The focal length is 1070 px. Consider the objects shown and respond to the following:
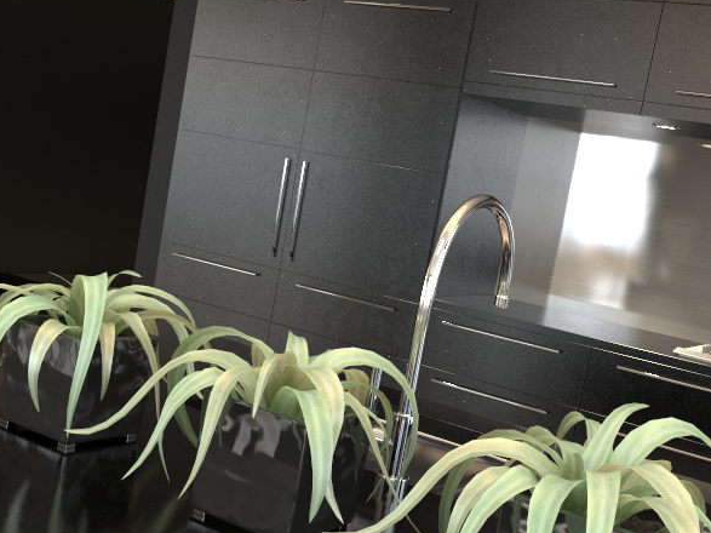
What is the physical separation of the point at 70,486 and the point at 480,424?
36.6 inches

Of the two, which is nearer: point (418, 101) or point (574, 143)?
point (418, 101)

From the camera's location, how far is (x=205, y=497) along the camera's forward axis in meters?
1.22

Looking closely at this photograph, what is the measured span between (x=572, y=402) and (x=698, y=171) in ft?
3.84

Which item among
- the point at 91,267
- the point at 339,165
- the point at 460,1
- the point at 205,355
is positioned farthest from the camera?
the point at 91,267

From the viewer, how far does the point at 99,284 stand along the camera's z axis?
1.36m

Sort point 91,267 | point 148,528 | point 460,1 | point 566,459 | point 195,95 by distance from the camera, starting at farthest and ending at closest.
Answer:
1. point 91,267
2. point 195,95
3. point 460,1
4. point 148,528
5. point 566,459

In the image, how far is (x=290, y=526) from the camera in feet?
3.80

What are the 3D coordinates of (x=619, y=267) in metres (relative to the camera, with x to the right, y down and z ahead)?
(1.12, 0.00, 4.59)

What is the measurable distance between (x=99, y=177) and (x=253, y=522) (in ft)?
28.7

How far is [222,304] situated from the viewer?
4.84 meters

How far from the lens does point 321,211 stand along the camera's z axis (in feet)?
15.0

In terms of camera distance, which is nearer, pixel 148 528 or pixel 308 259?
pixel 148 528

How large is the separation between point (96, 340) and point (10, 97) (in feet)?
25.6

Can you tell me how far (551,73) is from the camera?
13.3ft

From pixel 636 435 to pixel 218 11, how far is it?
4.13 meters

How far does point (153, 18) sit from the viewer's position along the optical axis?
9.76 meters

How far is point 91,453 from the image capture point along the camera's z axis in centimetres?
138

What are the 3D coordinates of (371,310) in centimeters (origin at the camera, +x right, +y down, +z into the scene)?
(6, 18, 443)

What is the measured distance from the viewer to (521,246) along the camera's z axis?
4.83m

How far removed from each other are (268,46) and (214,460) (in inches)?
146

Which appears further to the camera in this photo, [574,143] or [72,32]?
[72,32]

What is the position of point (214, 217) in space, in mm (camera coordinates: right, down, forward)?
(-641, -223, 4867)
